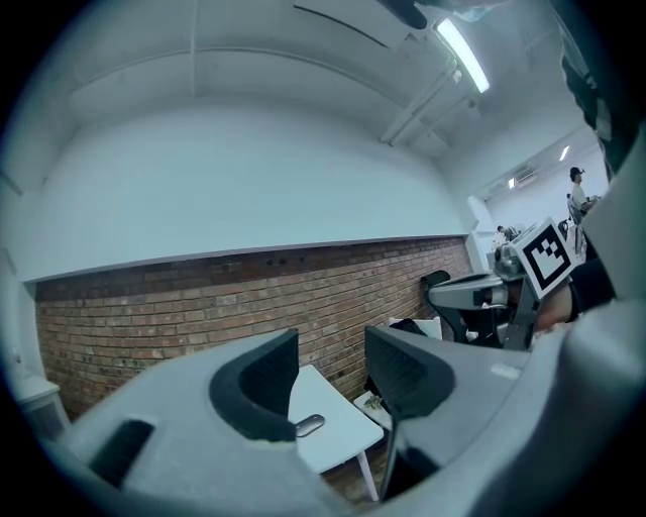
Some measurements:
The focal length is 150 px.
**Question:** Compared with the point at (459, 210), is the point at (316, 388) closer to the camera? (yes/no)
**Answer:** yes

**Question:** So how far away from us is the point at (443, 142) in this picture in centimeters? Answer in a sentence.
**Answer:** The estimated depth of the point at (443, 142) from the camera is 201.0cm.

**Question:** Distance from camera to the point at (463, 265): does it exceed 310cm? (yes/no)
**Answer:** no

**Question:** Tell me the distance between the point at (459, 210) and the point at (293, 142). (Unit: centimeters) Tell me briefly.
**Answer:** Straight-line distance, the point at (459, 210) to the point at (293, 142): 301.9cm.

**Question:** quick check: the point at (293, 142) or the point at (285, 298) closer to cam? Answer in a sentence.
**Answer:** Of the point at (293, 142) and the point at (285, 298), the shallower in depth is the point at (285, 298).

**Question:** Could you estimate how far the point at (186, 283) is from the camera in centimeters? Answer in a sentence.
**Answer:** The point at (186, 283) is at a depth of 64.2cm.

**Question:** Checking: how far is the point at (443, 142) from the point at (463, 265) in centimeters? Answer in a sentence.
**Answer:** distance from the point at (443, 142) to the point at (463, 265) is roughly 224.9cm

